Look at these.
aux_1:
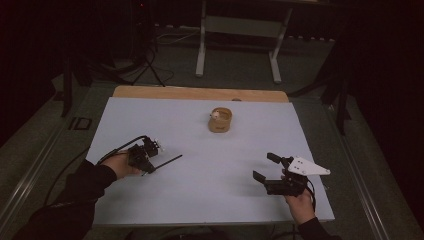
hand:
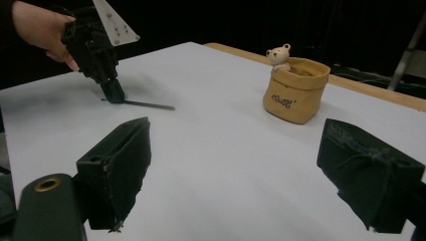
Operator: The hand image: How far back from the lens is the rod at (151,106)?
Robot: It's 0.381 m away.
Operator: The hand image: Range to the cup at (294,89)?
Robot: Roughly 0.299 m.
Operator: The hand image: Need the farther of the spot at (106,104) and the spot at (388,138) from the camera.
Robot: the spot at (106,104)
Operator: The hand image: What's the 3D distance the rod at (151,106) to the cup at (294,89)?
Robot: Roughly 0.235 m.
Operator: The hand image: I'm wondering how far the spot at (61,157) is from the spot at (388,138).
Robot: Roughly 0.435 m in a straight line.
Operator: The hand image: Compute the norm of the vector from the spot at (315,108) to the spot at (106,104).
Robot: Somewhere around 0.353 m.
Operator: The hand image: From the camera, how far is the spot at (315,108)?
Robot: Roughly 0.317 m.
